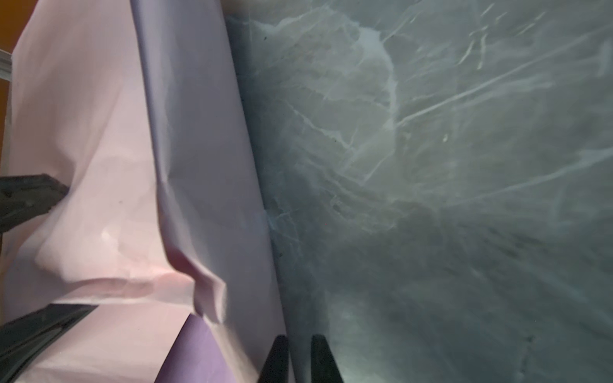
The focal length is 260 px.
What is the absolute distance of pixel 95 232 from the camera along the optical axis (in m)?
0.081

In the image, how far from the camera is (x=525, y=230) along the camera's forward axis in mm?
93

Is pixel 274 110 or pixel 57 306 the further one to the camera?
pixel 274 110

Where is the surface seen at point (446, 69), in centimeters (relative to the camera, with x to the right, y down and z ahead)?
(5.8, -4.8, 11.2)

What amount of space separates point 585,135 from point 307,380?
14.2 cm

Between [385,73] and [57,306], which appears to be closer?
[57,306]

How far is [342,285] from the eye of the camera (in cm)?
12.2

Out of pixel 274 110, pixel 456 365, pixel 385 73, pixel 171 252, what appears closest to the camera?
pixel 171 252

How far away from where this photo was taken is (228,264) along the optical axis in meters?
0.091

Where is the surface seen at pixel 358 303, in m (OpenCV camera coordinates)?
(0.023, 0.047, 0.118)

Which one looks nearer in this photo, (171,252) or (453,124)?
(171,252)

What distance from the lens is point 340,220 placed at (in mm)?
127

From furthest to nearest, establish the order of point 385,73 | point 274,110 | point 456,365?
point 274,110, point 385,73, point 456,365

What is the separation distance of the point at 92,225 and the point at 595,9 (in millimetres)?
179

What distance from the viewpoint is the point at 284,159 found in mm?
148

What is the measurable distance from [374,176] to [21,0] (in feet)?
2.314

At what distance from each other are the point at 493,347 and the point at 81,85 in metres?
0.188

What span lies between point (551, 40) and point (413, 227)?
0.078 meters

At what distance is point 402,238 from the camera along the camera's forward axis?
0.112 meters

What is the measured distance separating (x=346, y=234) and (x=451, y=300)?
48 millimetres

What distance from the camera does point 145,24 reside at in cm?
10.0

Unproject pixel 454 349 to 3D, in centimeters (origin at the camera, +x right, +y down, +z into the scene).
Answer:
(5.5, 5.6, 9.8)

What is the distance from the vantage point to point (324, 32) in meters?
0.146
